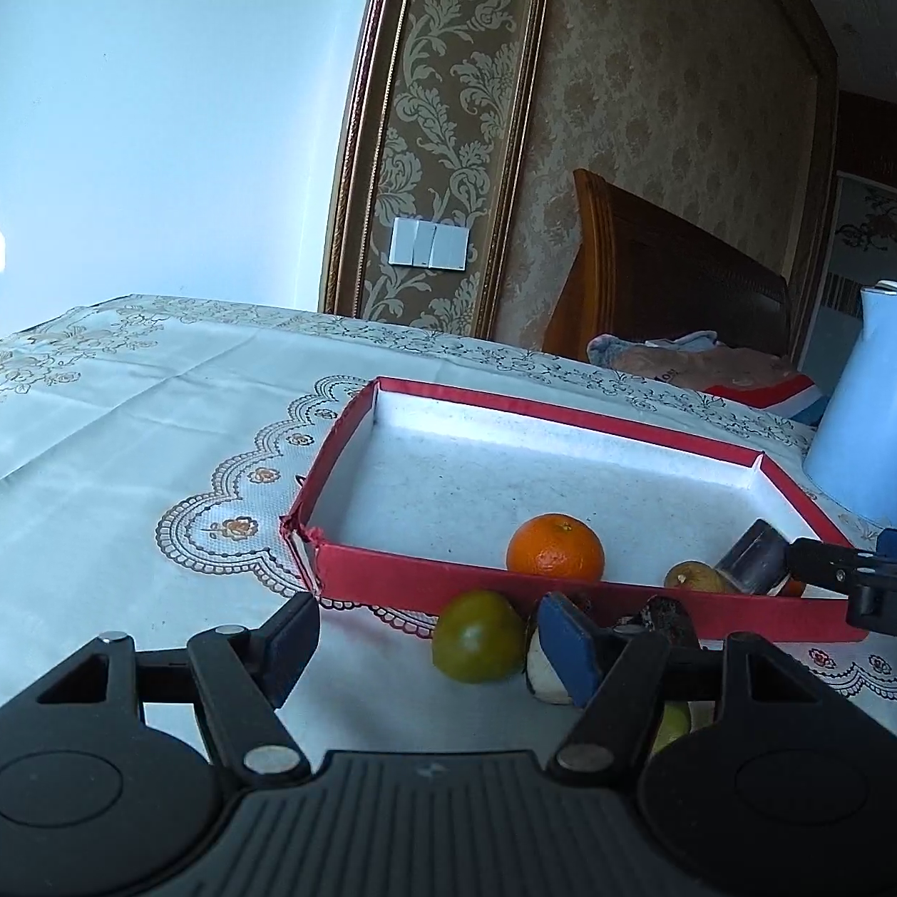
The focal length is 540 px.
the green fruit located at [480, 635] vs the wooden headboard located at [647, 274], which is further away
The wooden headboard
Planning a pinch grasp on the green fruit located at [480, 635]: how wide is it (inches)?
1.3 in
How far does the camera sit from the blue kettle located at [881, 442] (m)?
0.377 m
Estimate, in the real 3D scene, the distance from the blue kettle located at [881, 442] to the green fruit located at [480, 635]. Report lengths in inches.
18.5 in
